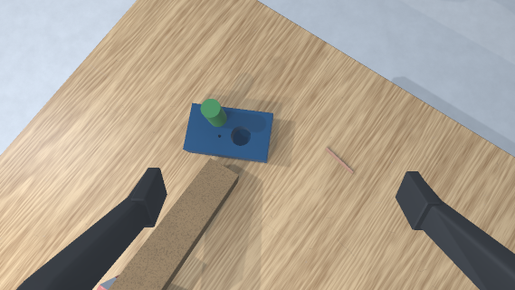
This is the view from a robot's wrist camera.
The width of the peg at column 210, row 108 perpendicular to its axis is 2.4 cm.
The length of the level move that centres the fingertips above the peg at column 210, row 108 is 12.5 cm.
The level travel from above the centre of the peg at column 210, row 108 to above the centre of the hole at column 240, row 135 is 3.9 cm.
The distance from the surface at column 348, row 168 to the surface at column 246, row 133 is 14.6 cm.
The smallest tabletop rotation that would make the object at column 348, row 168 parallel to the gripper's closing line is 44°.
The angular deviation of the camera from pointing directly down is 11°.
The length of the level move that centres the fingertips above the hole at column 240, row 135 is 8.7 cm.
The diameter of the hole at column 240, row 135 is 2.7 cm.
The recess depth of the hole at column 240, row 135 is 1.8 cm.
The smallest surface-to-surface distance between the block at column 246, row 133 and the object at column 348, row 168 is 7.7 cm.
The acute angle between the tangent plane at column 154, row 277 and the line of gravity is 68°.
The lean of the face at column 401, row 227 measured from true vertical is 90°.
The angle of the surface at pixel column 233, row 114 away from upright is 90°.
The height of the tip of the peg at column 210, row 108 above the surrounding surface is 4.3 cm.
